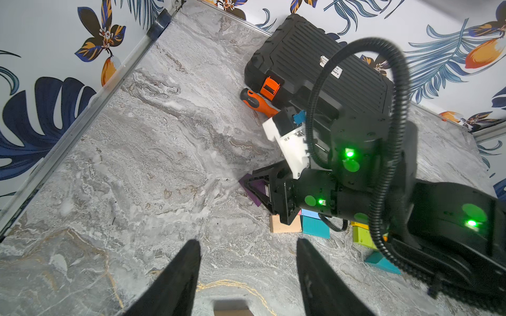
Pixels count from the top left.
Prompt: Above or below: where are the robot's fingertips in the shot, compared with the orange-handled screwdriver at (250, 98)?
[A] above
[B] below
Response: B

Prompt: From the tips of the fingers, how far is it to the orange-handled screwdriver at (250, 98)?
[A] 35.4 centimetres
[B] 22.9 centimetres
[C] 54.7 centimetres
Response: A

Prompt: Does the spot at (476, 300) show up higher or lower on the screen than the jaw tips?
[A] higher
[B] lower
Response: B

